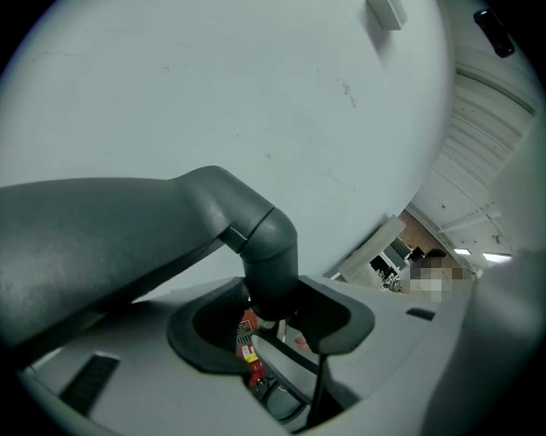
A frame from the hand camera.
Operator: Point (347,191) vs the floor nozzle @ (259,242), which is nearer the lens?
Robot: It's the floor nozzle @ (259,242).
